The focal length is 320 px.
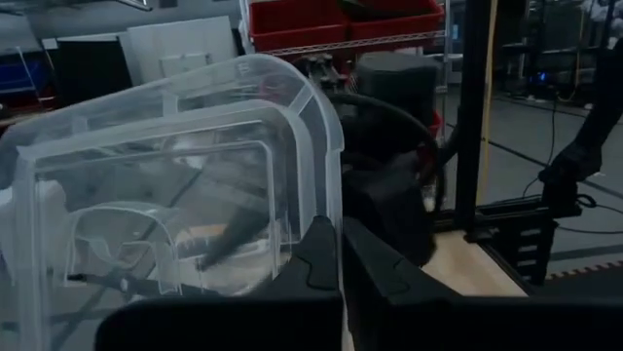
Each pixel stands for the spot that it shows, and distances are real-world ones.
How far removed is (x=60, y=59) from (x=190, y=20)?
171.0 centimetres

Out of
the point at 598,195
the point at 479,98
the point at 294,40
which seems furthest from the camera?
the point at 598,195

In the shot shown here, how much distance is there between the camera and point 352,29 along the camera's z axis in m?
1.758

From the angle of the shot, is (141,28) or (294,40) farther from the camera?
(141,28)

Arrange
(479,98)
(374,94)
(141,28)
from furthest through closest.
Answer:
(141,28) → (479,98) → (374,94)

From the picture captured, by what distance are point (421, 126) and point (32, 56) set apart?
5.293 meters

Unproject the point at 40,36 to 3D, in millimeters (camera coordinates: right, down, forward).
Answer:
(-3726, -1930, 4256)

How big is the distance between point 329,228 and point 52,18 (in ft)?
19.653

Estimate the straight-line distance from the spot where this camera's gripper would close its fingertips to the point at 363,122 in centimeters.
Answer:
15.4

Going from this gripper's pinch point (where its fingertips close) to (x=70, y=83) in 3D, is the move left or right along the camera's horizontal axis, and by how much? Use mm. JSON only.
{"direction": "left", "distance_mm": 2688}

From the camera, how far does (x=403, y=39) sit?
5.951ft

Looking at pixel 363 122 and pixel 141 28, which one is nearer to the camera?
pixel 363 122

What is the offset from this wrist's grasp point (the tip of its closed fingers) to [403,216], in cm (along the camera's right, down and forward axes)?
(4.4, 0.4, 8.0)

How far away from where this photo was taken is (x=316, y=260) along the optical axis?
0.073m

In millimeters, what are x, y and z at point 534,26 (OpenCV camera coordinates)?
(3459, -2363, 4865)

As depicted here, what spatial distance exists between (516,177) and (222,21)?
4069mm

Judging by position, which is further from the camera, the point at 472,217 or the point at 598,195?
the point at 598,195

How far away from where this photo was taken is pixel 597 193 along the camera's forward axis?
7.634 feet

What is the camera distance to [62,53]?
135.55 inches

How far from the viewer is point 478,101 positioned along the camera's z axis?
62.0 centimetres

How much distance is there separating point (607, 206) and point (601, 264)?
79.7cm

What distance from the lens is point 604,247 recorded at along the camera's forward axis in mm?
1753

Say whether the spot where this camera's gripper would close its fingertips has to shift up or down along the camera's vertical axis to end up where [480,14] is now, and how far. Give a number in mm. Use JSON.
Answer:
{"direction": "up", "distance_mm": 318}

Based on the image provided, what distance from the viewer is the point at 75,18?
4358 millimetres

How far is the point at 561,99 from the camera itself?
4531mm

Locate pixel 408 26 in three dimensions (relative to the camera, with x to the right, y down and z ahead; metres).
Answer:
(0.540, -0.862, 1.784)

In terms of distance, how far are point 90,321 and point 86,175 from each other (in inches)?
3.40
